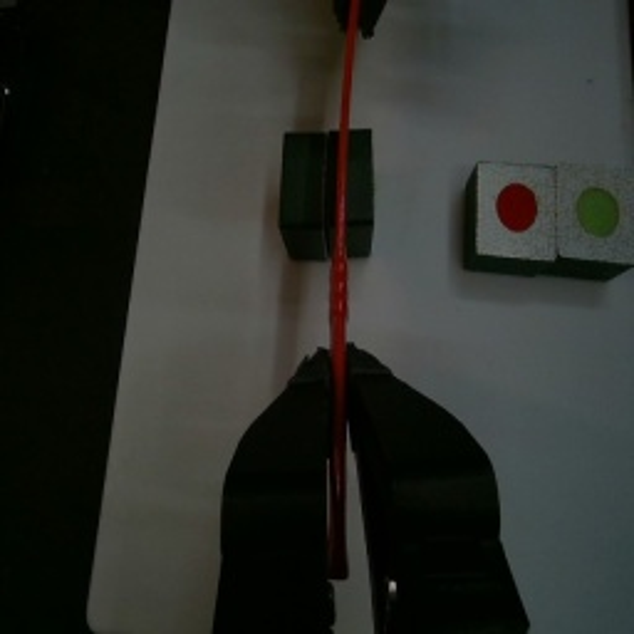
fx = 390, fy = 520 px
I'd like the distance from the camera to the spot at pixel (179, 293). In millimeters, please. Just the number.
206
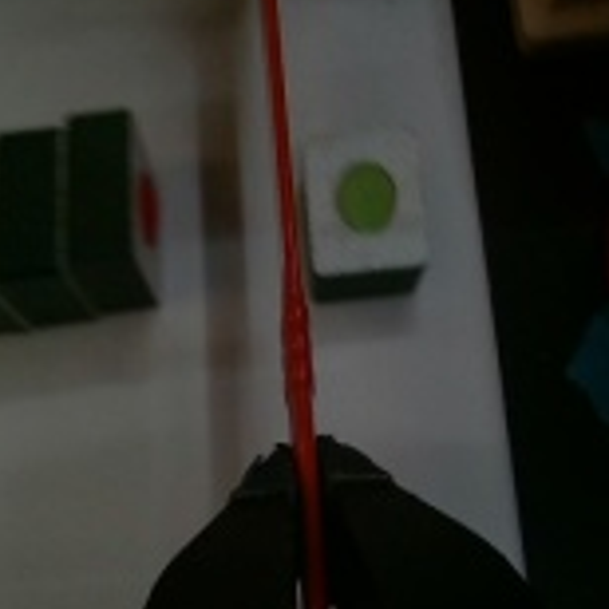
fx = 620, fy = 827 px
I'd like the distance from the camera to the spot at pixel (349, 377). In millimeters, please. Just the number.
231
